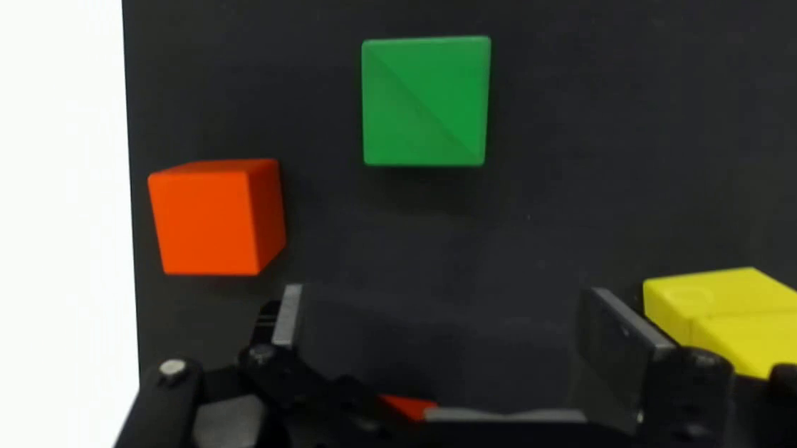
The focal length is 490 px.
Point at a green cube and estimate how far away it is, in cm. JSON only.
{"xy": [426, 101], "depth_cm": 19.3}
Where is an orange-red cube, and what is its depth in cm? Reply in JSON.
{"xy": [216, 218], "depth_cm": 22.2}
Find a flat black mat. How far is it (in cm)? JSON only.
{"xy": [543, 229], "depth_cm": 24.9}
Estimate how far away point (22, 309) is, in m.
0.324
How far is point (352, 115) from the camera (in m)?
0.249
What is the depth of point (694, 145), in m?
0.226
